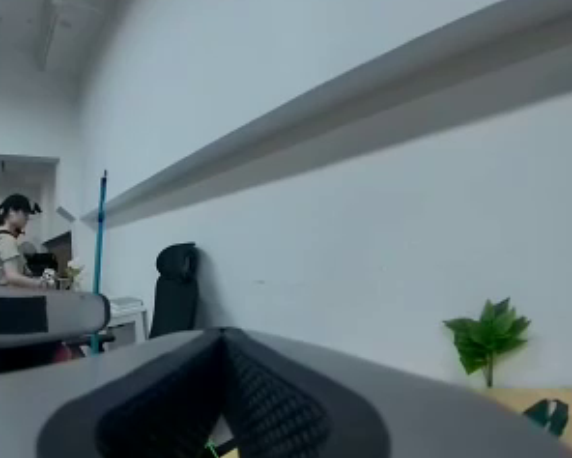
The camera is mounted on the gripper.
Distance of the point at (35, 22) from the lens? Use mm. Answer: 1704 millimeters
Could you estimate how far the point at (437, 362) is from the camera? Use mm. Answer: 693 millimeters
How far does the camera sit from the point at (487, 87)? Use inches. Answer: 22.4 inches
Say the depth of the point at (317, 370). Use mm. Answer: 85 millimeters
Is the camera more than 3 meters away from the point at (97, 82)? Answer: No
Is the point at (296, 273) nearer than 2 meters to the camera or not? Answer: Yes
